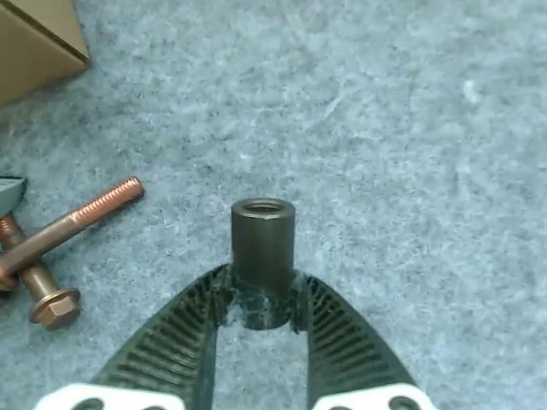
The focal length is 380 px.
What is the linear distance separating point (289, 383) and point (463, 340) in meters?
0.069

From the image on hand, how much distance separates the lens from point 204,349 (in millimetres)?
89

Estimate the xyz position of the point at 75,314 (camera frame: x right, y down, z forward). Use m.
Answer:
(-0.089, 0.047, 0.165)

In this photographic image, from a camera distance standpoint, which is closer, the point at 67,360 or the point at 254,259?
the point at 254,259

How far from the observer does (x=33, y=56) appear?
0.160 metres

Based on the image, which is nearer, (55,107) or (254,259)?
(254,259)

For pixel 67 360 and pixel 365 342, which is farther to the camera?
pixel 67 360

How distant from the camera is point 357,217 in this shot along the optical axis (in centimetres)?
15.4

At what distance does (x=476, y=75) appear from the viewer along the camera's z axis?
0.152 metres

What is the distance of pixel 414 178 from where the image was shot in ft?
0.501

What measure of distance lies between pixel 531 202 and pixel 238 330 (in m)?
0.124

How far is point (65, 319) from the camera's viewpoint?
0.531 feet

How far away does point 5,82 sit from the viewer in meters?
0.169

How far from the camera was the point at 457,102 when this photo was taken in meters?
0.153

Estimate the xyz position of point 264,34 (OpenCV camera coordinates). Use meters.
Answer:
(-0.008, -0.074, 0.168)

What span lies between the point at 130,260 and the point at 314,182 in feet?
0.285

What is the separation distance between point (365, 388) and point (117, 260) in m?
0.128
